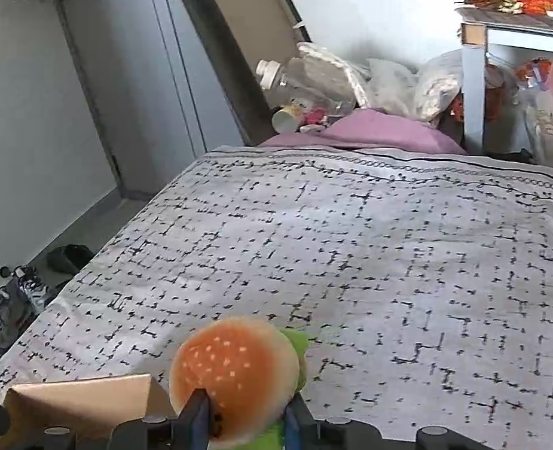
the point at (x=141, y=200) distance from viewpoint (cm): 185.3
closer one (the point at (x=258, y=181), the point at (x=1, y=127)): point at (x=258, y=181)
farther of the point at (x=300, y=178) and the point at (x=469, y=280): point at (x=300, y=178)
distance from camera to the point at (x=161, y=46) (cm): 142.0
